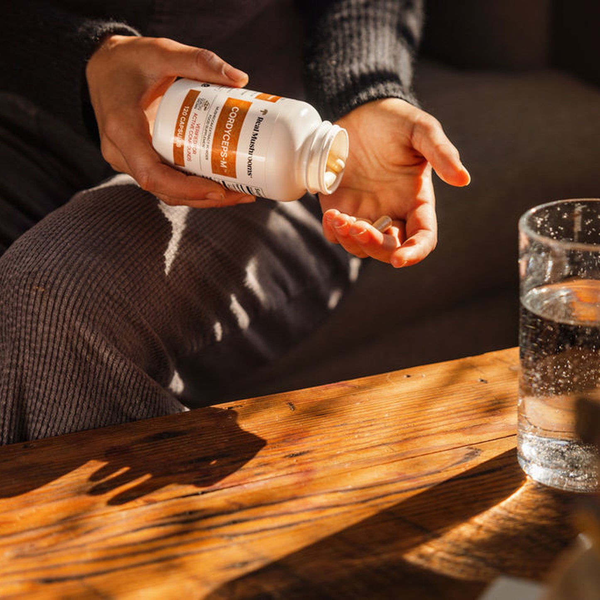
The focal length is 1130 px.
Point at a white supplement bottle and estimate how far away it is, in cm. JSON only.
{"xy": [249, 140], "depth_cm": 68.5}
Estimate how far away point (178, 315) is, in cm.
78.3
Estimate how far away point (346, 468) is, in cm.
60.3
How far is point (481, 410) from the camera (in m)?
0.65
